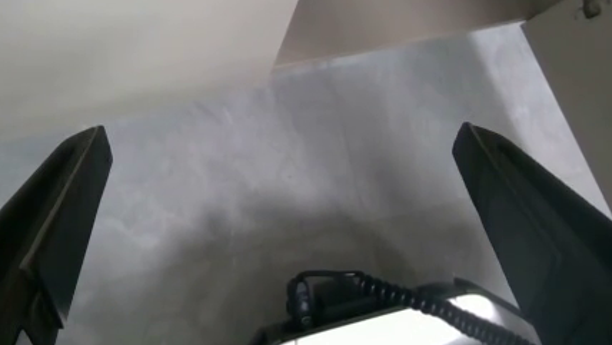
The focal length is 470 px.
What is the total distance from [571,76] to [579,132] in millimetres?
77

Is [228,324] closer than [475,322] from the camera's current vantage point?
No

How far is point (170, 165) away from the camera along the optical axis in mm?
660

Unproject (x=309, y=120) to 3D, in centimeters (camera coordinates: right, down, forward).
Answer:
(0.2, -7.8, 70.8)

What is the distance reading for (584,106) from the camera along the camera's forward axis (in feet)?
2.075

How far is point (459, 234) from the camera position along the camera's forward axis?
761mm

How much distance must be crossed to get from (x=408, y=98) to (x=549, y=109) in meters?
0.240

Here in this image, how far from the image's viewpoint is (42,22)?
10.08 inches

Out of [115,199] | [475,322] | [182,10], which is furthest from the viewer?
[115,199]

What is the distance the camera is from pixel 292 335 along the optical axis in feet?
1.533

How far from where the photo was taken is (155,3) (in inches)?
10.84

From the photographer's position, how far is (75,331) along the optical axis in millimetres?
630

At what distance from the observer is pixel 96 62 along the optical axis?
347 millimetres

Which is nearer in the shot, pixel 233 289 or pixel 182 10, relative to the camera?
pixel 182 10

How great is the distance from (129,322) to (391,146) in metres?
0.472

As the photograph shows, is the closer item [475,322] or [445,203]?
[475,322]

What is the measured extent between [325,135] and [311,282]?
0.844ft

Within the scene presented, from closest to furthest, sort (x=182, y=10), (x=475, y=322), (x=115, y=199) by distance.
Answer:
(x=182, y=10), (x=475, y=322), (x=115, y=199)

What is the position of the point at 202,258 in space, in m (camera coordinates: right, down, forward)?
(-0.155, 0.127, 0.672)

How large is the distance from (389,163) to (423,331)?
0.308 meters

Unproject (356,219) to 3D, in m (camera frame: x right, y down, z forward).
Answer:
(0.073, 0.072, 0.725)

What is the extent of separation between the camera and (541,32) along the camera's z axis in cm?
64.9

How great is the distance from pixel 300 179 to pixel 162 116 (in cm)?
22.7
